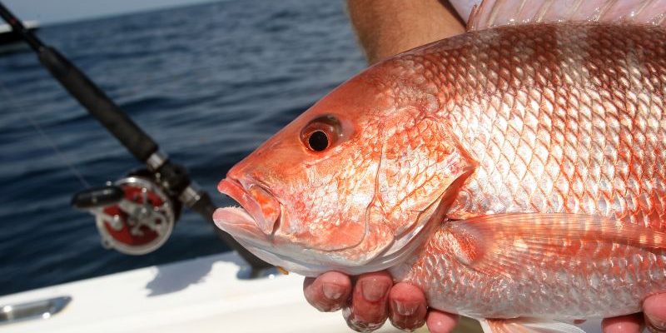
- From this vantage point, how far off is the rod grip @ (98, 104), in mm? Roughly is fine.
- I'd say 1172 millimetres.
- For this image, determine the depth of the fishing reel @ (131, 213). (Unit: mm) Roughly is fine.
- Depth: 1122 millimetres.
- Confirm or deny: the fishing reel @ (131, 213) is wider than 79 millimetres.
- Yes.
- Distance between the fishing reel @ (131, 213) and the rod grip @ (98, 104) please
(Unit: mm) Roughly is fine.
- 153 millimetres or so.
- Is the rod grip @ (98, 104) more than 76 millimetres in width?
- No.
